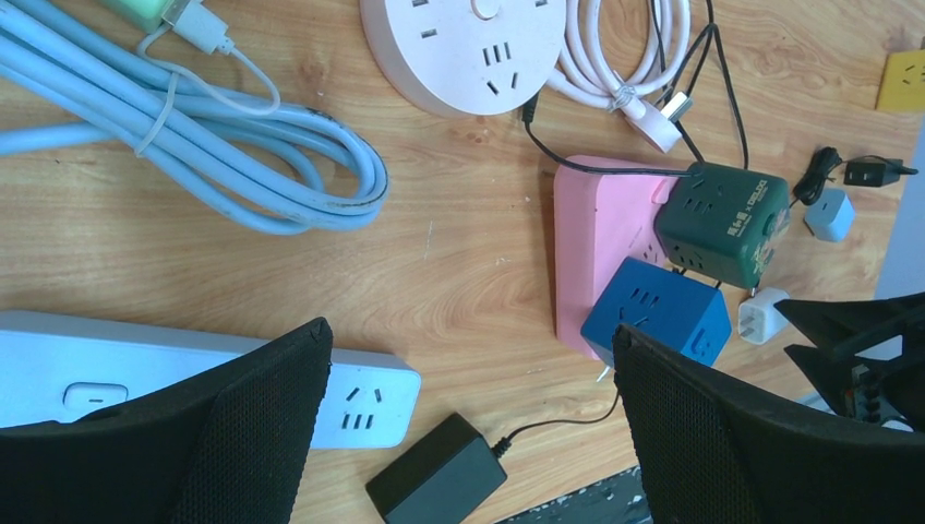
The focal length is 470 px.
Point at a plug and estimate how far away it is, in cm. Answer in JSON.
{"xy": [763, 321], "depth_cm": 44.8}
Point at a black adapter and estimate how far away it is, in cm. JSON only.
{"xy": [441, 479], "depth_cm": 26.7}
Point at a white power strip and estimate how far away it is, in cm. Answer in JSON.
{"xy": [82, 365], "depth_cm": 16.7}
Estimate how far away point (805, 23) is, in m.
0.413
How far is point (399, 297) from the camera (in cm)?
26.0
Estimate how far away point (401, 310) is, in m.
0.263
